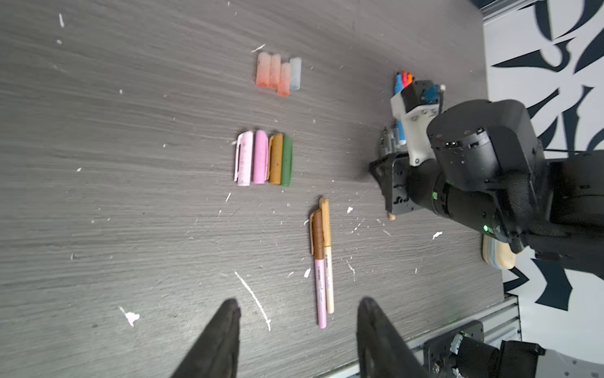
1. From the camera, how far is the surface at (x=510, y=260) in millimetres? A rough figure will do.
Around 616 mm.
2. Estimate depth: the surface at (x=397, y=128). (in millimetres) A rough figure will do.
Around 469 mm.
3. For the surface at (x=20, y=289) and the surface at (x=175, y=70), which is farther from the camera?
The surface at (x=175, y=70).
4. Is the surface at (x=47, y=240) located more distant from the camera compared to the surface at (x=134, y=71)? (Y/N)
N.
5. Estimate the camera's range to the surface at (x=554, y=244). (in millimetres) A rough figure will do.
Around 222 mm.
